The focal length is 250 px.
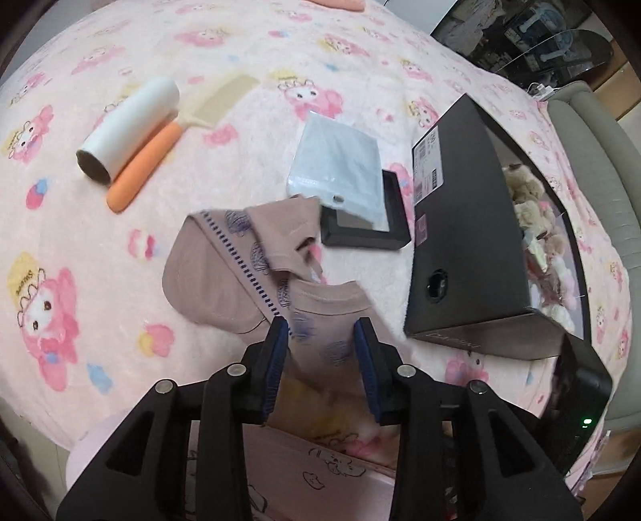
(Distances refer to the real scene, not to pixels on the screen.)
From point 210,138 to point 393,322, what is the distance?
0.209 m

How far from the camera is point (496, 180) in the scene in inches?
5.20

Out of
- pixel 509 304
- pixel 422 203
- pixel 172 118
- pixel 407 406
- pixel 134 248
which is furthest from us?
pixel 422 203

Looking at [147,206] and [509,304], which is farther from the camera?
[147,206]

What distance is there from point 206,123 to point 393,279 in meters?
0.206

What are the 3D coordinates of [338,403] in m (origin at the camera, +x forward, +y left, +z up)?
(0.156, -0.014, -0.102)

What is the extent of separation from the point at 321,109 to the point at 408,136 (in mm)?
113

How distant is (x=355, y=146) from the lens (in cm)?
20.0

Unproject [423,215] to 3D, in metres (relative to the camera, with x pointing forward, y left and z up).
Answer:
(0.210, -0.096, 0.042)

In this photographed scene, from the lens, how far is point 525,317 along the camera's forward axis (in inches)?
3.89

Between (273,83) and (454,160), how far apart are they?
20.2 cm

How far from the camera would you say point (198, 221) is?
5.11 inches

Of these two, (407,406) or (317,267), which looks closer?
(407,406)

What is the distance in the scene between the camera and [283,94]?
211mm

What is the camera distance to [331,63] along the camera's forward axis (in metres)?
0.263

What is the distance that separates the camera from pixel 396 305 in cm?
18.5

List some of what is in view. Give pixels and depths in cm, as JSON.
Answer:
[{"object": "brown shirt", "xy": [224, 276], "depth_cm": 13.3}, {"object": "black box", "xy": [468, 224], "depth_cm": 15.2}]

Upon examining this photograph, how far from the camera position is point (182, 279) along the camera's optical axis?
0.127 m
